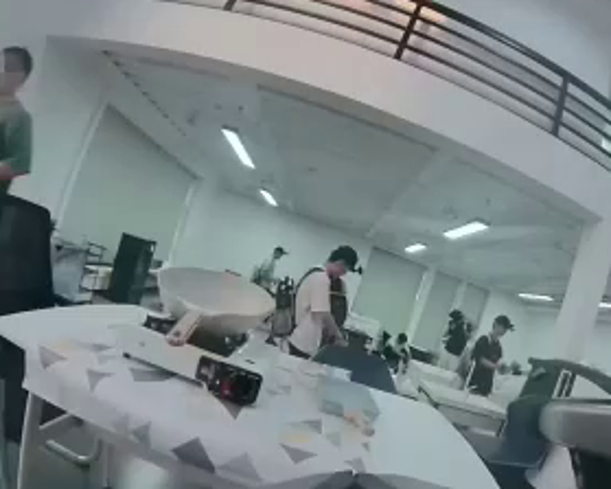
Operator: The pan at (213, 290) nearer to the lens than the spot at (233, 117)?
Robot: Yes.
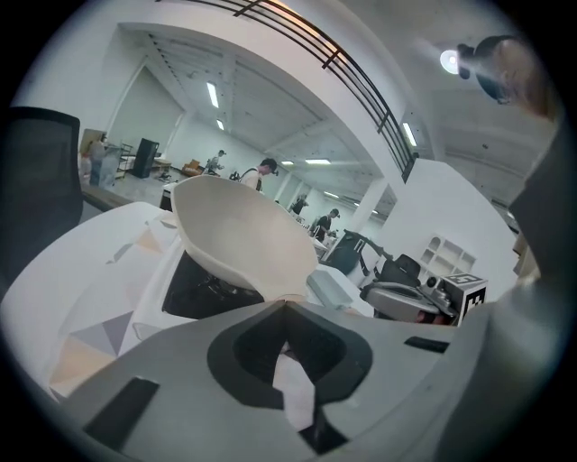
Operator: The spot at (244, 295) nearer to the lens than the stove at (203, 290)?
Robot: No.
